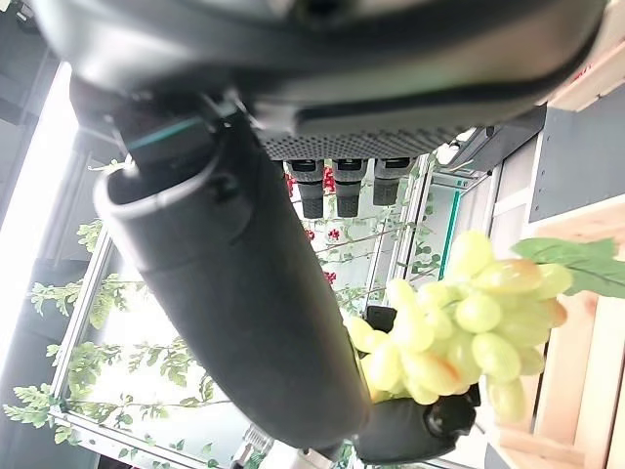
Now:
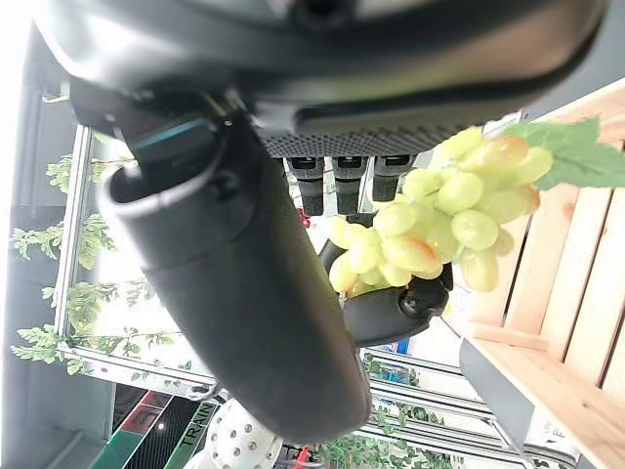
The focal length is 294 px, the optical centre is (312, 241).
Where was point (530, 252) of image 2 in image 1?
[555, 349]
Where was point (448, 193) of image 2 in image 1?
[466, 314]
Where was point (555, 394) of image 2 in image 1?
out of view
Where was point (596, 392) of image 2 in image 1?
out of view
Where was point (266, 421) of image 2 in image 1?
on the gripper
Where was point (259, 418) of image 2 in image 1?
on the gripper
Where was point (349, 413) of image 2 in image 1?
on the gripper
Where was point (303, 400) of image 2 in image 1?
on the gripper
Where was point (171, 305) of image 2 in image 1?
on the gripper
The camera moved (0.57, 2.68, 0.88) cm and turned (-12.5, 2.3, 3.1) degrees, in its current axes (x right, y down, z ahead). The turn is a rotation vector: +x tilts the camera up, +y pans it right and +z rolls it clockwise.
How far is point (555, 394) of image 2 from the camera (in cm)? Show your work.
Same point in image 1: out of view, so can't triangulate
Depth ≈ 38.5 cm
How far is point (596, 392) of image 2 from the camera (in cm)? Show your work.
Same point in image 1: out of view, so can't triangulate
Depth ≈ 41.1 cm
